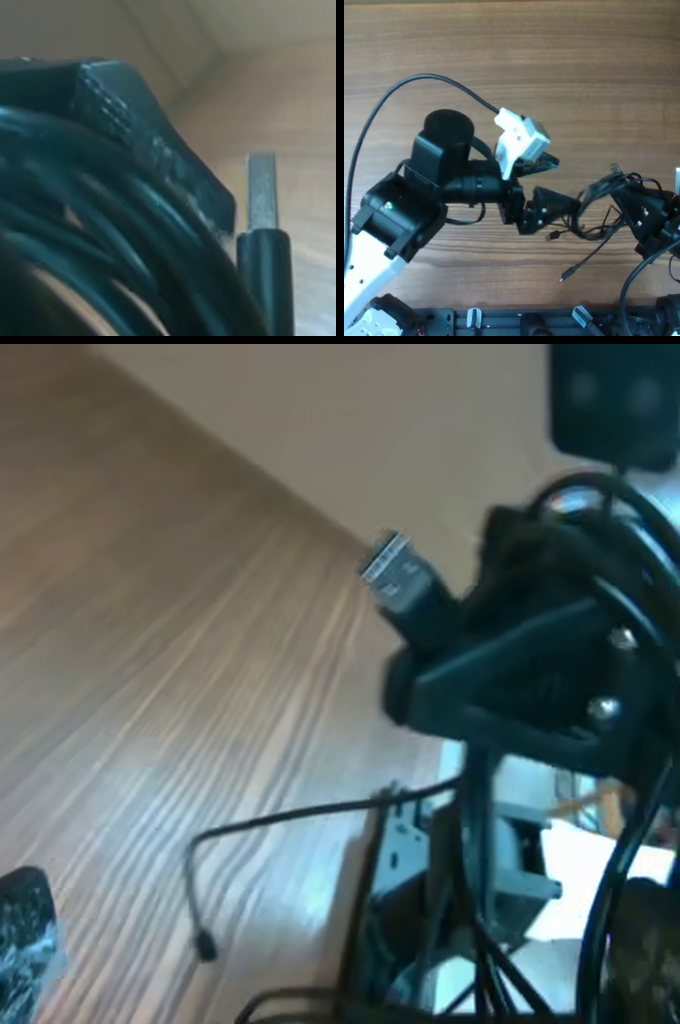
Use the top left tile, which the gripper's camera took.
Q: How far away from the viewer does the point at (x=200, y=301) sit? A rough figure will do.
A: 76 mm
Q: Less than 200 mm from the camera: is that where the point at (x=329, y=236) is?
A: Nope
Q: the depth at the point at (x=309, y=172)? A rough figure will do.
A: 698 mm
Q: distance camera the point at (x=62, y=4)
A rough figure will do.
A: 1028 mm
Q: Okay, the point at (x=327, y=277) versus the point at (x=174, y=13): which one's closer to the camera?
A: The point at (x=327, y=277)
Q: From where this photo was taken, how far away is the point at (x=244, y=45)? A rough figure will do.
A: 1096 mm
